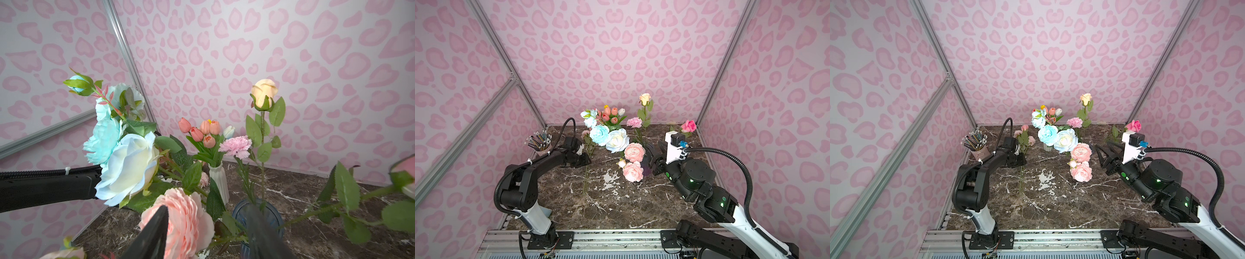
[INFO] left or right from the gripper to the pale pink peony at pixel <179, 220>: Left
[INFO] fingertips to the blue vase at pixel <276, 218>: 276 millimeters
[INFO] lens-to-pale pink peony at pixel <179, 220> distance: 137 millimeters
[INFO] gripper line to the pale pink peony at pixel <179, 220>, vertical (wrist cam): Down: 45 millimeters
